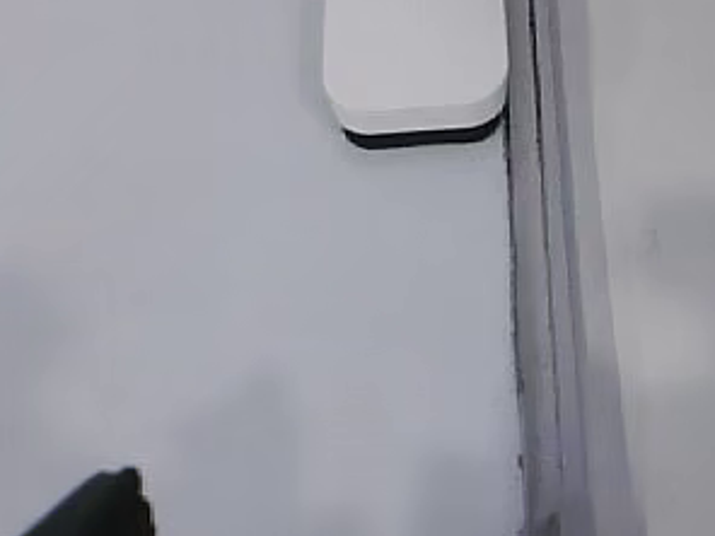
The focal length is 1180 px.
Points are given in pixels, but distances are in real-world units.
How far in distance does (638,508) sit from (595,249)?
9.0cm

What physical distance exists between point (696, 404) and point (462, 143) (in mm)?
120

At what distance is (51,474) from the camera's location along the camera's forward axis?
13.65 inches

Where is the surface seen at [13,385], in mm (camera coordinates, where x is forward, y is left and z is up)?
(367, 103, -35)

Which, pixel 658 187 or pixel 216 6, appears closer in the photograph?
pixel 658 187

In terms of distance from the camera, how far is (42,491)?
0.344 m

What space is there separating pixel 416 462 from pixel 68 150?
177 mm

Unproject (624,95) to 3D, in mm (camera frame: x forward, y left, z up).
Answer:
(416, -95, 61)

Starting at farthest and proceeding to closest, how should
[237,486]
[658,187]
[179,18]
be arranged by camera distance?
[179,18]
[658,187]
[237,486]

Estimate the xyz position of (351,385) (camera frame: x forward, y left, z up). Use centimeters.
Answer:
(35.1, 0.2, -3.5)

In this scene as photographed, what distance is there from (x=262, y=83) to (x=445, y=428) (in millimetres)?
159

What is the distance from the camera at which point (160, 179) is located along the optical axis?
41.1cm

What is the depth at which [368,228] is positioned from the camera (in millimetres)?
386

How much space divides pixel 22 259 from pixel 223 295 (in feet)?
0.229

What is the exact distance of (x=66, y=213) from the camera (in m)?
0.407

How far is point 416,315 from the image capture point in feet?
1.190

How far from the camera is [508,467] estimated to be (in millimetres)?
327

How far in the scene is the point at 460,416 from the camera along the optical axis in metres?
0.340

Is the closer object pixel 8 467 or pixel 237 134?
pixel 8 467

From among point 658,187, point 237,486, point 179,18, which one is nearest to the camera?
point 237,486

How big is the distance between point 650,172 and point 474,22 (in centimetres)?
7.7

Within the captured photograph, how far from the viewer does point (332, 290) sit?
373 mm

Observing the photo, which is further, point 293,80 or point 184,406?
point 293,80
